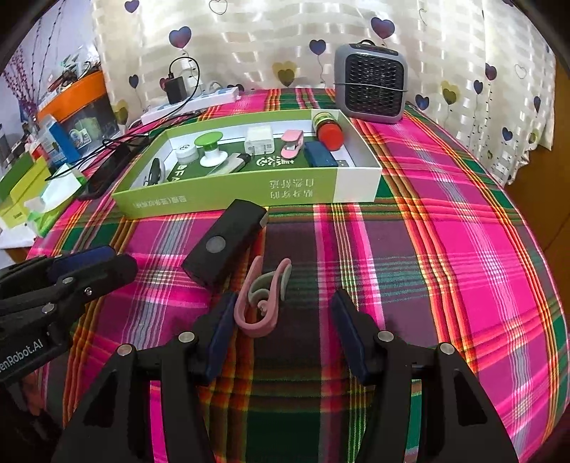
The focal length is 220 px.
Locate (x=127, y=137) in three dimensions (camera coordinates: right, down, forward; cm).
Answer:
(-37.0, -24.0, 37.9)

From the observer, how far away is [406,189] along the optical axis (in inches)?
7.30

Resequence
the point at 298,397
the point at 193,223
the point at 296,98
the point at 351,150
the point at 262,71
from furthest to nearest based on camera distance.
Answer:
the point at 262,71, the point at 296,98, the point at 351,150, the point at 193,223, the point at 298,397

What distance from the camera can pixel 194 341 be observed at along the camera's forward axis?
0.07 metres

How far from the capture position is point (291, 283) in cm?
13.4

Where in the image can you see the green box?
(228,199)

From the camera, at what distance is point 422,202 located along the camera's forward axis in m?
0.17

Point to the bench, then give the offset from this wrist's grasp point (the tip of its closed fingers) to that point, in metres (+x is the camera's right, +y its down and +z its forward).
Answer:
(463, 249), offset (0.149, -0.027, 0.008)

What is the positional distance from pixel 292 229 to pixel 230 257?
0.06 m

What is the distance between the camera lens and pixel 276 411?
0.280 feet

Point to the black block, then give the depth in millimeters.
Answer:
(224, 246), 129 millimeters

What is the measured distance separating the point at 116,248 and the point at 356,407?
22.3 cm

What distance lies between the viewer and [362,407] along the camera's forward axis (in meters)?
0.08

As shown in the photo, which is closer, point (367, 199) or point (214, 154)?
point (367, 199)

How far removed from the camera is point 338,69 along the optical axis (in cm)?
24.7

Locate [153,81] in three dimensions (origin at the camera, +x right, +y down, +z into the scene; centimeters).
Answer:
(-37.4, -45.0, 42.2)

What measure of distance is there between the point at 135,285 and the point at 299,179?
0.15m

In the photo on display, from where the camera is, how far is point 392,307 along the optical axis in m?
0.12

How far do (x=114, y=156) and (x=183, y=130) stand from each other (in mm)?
176

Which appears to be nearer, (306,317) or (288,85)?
(306,317)
